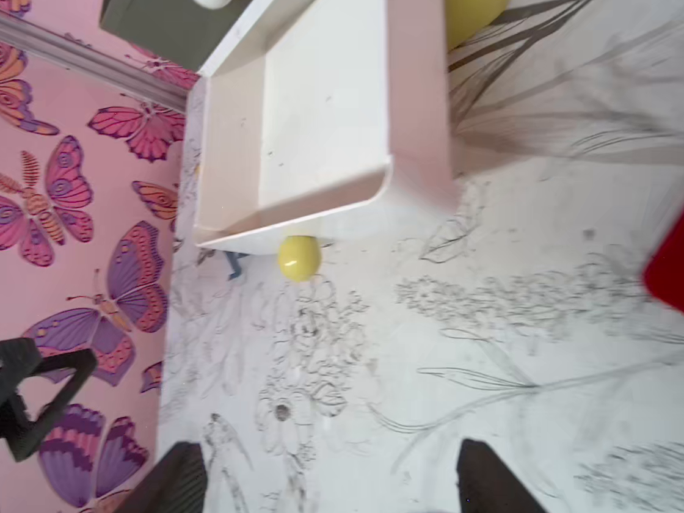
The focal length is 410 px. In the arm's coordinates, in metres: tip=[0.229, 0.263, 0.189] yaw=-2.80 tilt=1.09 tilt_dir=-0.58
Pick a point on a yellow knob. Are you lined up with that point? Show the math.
Yellow knob: pixel (300, 256)
Spot straight below the gripper: (605, 422)
Offset right in the picture ~ -0.117 m
Offset up in the picture ~ 0.085 m
Picture right, in the arm's axes = (cos(yaw), sin(yaw)) = (cos(-2.80), sin(-2.80)) = (-0.942, -0.335)
Picture up, in the arm's axes = (-sin(yaw), cos(yaw)) = (0.335, -0.942)
Move = offset right * picture right + offset up * picture up = -0.117 * (-0.942, -0.335) + 0.085 * (0.335, -0.942) = (0.139, -0.041) m
Target = tip + move = (0.229, 0.263) + (0.139, -0.041) = (0.368, 0.222) m
Distance to move = sqrt(0.139**2 + (-0.041)**2) = 0.145 m
Lined up (within 0.02 m)? 0.145 >= 0.02, so no
